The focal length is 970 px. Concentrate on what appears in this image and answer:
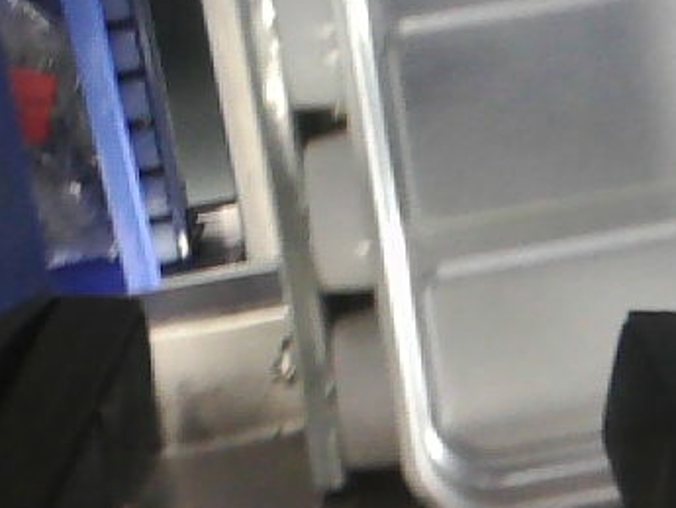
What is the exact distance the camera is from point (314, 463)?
190 mm

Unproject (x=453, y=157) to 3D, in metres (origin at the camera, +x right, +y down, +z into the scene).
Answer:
(0.021, -0.018, 0.178)

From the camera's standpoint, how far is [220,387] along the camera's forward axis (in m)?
0.23

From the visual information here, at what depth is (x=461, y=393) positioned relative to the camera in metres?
0.18

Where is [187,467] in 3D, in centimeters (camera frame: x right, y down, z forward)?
(-3.2, 4.6, 21.5)

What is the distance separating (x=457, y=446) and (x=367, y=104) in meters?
0.07

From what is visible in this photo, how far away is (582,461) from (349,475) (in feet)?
0.14

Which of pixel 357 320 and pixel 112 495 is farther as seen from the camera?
pixel 357 320

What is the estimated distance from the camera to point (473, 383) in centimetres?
18.4

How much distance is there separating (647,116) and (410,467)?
0.08 meters

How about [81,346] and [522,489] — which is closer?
[81,346]

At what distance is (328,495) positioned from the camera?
0.19 m

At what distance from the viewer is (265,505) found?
197 mm

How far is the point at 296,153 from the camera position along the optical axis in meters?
0.17

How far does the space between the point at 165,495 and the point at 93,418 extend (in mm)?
116

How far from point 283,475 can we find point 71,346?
10.6 centimetres

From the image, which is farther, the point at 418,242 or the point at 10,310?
the point at 418,242

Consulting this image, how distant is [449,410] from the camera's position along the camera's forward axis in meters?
0.18

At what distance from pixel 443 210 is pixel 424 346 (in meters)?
0.03

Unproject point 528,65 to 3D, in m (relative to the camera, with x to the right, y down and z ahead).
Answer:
(0.035, -0.034, 0.173)

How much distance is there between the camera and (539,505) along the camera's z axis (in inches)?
6.94
